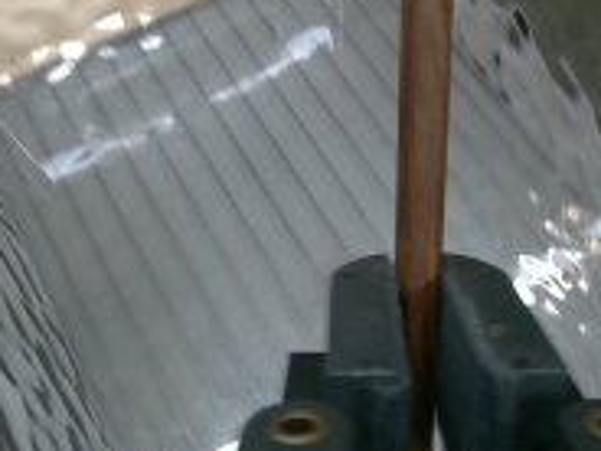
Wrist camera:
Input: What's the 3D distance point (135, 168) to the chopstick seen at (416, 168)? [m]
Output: Best guess: 0.145 meters.
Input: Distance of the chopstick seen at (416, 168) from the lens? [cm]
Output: Maybe 9.3 centimeters.
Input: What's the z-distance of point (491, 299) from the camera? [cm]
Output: Maybe 8.7 centimeters.
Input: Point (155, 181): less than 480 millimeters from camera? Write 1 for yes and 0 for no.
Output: 1
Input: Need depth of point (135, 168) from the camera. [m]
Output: Depth: 0.222 meters.
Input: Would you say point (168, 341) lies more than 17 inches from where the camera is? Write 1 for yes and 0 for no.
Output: 0
